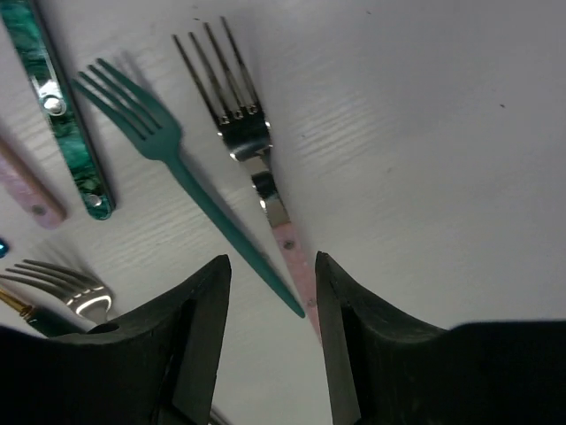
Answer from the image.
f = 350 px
<question>Estimate the camera's range to the surface at (408, 50).</question>
<answer>It's about 6.3 in away.</answer>
<question>I'm trying to tell which is farther from the camera, the surface at (143, 355) or the surface at (457, 305).</question>
<answer>The surface at (457, 305) is further away.</answer>
<question>Range to the surface at (485, 114)?</question>
<answer>The camera is 7.0 in from the surface at (485, 114).</answer>
